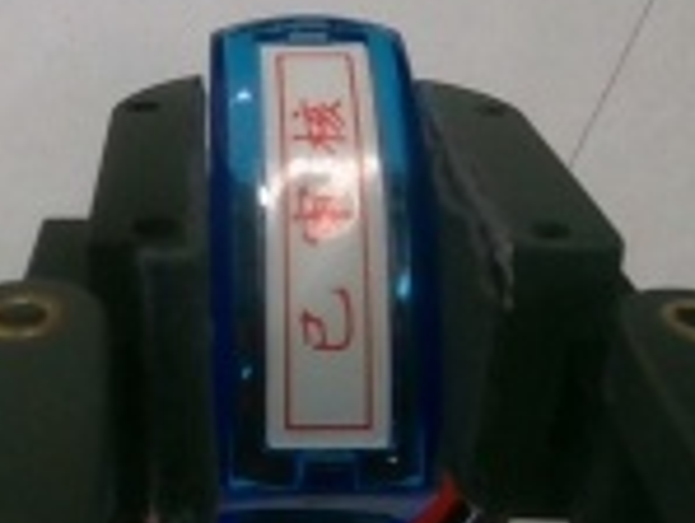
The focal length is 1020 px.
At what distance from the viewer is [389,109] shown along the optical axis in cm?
10.6

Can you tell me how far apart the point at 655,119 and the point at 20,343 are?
135 mm

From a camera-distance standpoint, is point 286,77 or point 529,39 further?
point 529,39

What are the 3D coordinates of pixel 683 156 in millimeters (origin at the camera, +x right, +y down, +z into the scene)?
(56, -18, 178)

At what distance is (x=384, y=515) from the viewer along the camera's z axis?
10.6cm

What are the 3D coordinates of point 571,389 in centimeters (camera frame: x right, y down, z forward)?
(1.9, 1.1, 9.0)

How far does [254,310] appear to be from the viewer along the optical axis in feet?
0.321

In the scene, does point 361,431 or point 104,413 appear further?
point 361,431

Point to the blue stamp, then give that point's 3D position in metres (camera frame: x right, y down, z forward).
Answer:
(314,268), at (-0.003, 0.001, 0.099)

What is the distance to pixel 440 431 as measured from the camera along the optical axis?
0.328ft

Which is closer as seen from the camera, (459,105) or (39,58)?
(459,105)

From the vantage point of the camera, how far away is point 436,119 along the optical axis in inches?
4.26

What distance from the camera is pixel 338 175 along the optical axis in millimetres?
101

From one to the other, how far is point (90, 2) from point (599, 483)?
12.5 centimetres

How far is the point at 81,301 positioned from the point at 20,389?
0.50 inches

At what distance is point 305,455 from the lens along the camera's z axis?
0.099 metres

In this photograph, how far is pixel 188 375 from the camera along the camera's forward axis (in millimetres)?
86

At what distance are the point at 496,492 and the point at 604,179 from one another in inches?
3.61
